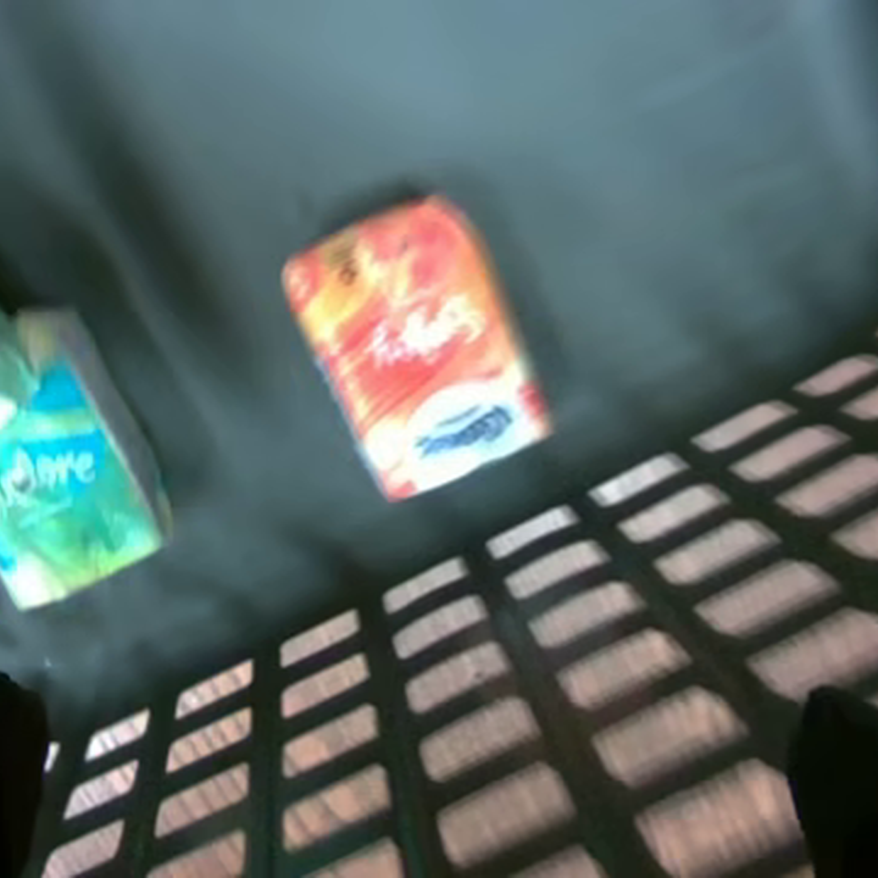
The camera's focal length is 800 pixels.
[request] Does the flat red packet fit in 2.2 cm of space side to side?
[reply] nope
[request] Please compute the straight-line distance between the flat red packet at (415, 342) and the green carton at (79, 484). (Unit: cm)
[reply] The real-world distance between the flat red packet and the green carton is approximately 10.1 cm.
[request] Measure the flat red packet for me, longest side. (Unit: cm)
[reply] Judging from the image, the flat red packet is about 7.6 cm long.
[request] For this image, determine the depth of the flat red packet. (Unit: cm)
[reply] The image puts the flat red packet at a depth of 21.9 cm.
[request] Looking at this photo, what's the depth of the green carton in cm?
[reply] From where the picture was taken, the green carton is about 22.0 cm away.
